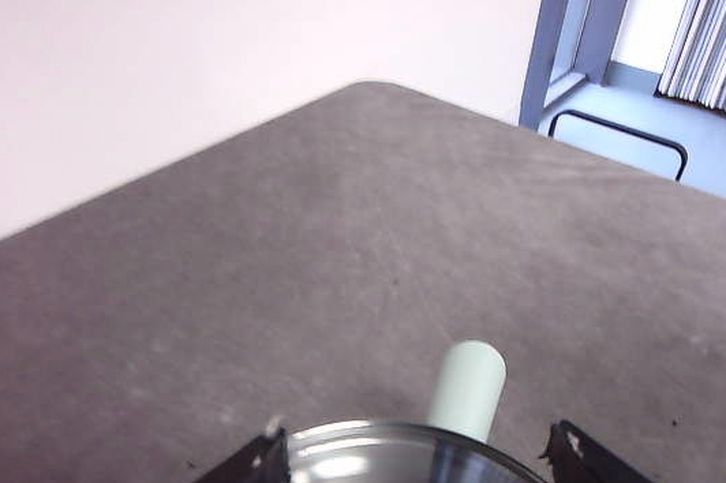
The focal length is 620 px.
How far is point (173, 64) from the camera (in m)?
0.596
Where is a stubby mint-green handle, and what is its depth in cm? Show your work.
Position in the image: (470, 386)
Endpoints: (439, 378), (499, 396)
Apparent size = sqrt((499 - 439)^2 + (396 - 378)^2) = 63 px
Real size: about 3.0 cm
Distance from the camera = focal length * real size / apparent size = 620 * 3.0 / 63 = 29.5 cm
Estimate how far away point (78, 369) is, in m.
0.424
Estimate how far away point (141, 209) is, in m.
0.570
